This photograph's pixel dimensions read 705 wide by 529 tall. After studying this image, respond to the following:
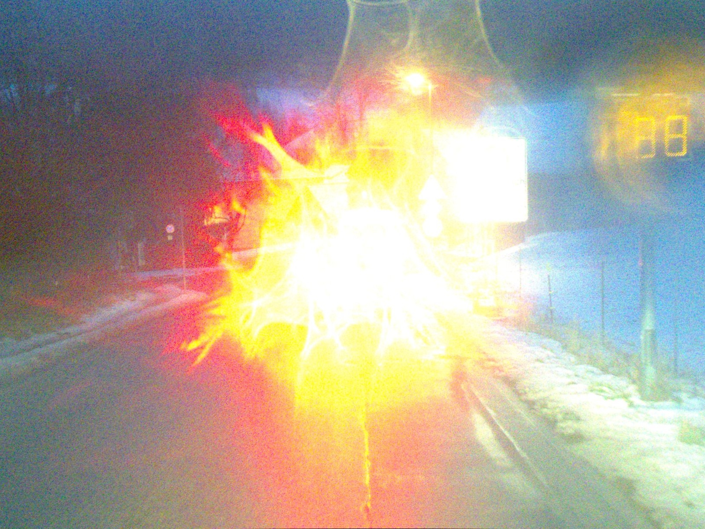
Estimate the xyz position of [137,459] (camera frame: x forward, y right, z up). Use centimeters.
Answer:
(1101, -157, -141)

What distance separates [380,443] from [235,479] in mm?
1902

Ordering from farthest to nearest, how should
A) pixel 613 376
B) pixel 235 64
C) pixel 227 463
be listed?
pixel 235 64, pixel 613 376, pixel 227 463

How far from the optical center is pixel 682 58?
1224cm

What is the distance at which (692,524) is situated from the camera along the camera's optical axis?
821cm

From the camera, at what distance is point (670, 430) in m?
12.0

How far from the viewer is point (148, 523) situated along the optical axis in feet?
27.2

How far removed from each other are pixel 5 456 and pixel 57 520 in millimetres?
3256

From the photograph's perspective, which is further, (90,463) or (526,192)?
(526,192)

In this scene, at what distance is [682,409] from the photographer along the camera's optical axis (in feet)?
41.7

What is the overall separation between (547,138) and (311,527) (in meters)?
21.2

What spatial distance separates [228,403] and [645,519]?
687cm

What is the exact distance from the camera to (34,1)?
47032 millimetres

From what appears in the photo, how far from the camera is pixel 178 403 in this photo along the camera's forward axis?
14756 millimetres

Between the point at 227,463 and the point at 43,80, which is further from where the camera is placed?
the point at 43,80

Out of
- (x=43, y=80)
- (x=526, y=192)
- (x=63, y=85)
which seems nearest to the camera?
(x=526, y=192)

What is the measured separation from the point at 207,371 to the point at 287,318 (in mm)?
8021

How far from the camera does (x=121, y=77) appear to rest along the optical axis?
165 feet

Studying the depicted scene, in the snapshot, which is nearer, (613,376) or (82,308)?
(613,376)

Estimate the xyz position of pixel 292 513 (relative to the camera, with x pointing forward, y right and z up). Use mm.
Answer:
(8663, -343, -1418)

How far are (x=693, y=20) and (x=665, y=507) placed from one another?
16.7 ft

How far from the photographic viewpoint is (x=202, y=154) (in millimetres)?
52086

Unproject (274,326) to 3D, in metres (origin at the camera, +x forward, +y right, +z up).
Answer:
(26.06, -1.34, -1.06)
